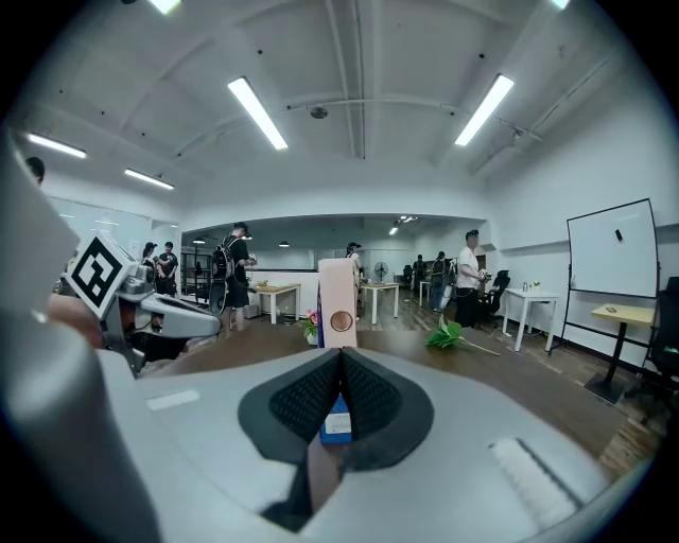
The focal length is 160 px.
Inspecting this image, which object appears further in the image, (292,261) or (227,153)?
(292,261)

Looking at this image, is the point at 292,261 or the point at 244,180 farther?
the point at 292,261

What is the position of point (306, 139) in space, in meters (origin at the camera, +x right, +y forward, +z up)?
(-0.694, 2.518, 2.487)

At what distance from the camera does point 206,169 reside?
118.55 inches

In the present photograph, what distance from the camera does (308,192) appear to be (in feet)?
10.032

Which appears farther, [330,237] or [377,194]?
[330,237]

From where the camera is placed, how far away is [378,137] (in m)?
2.357

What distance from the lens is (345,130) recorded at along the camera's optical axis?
7.538ft

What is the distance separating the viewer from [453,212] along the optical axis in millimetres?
2644

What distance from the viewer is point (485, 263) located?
289.2cm

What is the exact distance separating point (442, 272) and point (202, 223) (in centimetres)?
646.9

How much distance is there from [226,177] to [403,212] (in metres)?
4.408

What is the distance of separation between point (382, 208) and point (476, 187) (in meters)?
2.161

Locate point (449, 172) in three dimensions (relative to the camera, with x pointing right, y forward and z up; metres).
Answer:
(2.204, 2.641, 2.014)

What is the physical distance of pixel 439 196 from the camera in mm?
2692

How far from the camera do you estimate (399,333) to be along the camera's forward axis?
73.1 centimetres

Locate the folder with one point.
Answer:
[340,298]

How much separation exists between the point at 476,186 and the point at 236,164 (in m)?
5.546
